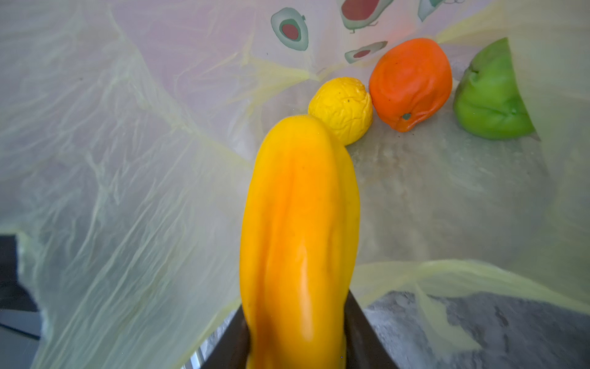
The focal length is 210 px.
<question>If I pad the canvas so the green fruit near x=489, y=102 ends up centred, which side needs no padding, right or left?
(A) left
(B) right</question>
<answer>(A)</answer>
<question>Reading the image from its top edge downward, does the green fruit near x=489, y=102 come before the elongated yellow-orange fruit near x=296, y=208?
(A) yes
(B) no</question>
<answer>(A)</answer>
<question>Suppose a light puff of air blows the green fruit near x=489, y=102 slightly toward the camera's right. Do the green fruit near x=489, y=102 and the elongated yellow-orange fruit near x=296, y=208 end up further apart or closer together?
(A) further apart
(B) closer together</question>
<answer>(A)</answer>
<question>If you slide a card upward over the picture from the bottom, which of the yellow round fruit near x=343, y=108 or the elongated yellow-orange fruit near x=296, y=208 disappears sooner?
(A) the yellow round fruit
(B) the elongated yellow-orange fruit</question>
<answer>(B)</answer>
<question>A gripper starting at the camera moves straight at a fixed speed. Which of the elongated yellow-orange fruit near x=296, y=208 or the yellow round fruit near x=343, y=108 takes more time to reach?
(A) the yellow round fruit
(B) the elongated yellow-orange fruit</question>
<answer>(A)</answer>
